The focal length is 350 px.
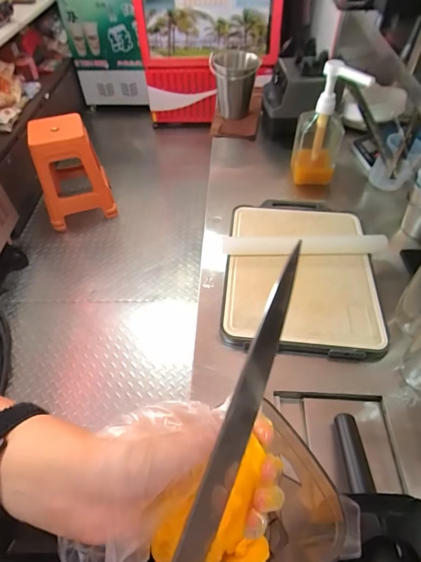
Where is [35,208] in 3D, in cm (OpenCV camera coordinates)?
(-98.7, -41.0, 195.0)

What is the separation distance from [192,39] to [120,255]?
1.496 metres

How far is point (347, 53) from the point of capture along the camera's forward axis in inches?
45.26

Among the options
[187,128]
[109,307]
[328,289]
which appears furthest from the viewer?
[187,128]

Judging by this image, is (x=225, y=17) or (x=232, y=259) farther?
(x=225, y=17)

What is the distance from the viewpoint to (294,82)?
0.958m

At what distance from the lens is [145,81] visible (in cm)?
247.5

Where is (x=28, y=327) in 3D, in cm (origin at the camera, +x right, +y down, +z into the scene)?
(-83.2, 21.1, 157.8)

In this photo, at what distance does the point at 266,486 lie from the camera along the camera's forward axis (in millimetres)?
225

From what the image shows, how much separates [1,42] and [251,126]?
1596 mm

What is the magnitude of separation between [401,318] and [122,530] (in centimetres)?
64.5

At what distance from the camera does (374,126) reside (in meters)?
0.884

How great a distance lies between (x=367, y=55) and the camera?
1159 millimetres

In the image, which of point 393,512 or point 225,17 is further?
point 225,17

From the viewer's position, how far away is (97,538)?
7.52 inches

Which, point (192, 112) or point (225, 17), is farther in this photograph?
point (192, 112)

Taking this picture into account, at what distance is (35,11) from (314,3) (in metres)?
1.739

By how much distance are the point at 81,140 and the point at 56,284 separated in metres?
0.721

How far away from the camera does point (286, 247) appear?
71.6 centimetres

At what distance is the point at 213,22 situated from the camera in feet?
6.725

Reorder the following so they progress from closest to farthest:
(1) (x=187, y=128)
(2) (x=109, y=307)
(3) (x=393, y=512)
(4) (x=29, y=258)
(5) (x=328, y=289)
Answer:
(3) (x=393, y=512) → (5) (x=328, y=289) → (2) (x=109, y=307) → (4) (x=29, y=258) → (1) (x=187, y=128)

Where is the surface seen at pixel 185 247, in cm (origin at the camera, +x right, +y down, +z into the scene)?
(-13.7, -18.2, 187.0)

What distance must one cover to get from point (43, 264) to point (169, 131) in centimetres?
138.2
